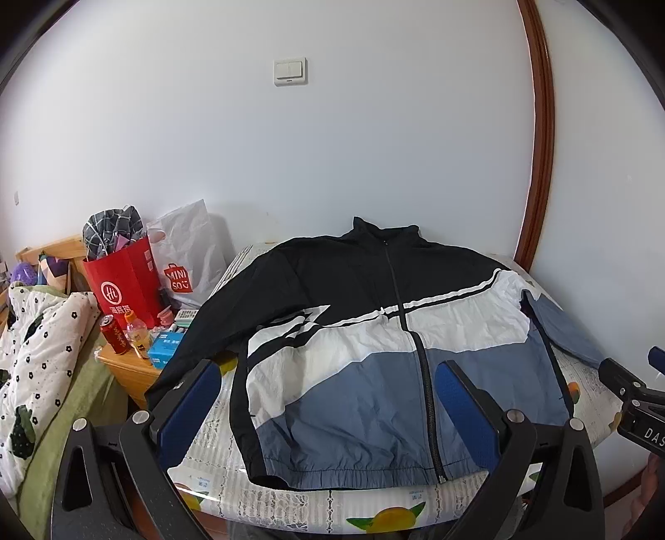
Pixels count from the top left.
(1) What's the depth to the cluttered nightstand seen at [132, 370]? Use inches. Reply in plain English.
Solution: The depth at the cluttered nightstand seen at [132, 370] is 20.6 in.
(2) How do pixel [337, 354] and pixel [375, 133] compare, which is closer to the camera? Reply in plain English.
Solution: Of pixel [337, 354] and pixel [375, 133], the one in front from the camera's view is pixel [337, 354].
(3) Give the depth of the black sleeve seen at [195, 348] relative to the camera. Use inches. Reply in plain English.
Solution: The distance from the camera to the black sleeve seen at [195, 348] is 14.1 in.
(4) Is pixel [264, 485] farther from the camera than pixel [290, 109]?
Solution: no
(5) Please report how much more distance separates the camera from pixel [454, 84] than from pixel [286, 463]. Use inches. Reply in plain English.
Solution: The depth of pixel [454, 84] exceeds that of pixel [286, 463] by 9.9 in.
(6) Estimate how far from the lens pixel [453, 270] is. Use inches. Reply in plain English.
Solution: Judging by eye, pixel [453, 270] is 23.4 in from the camera.
